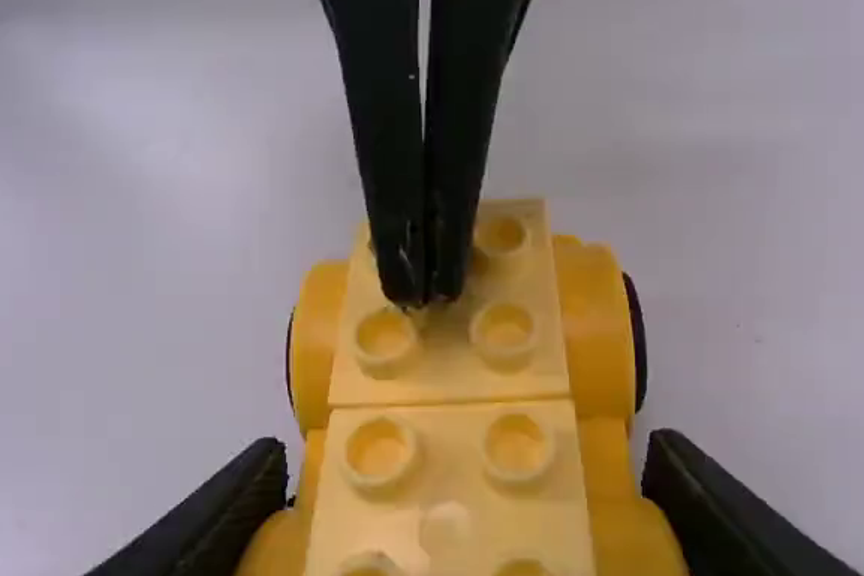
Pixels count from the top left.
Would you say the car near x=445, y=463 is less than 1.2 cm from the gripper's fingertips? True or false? false
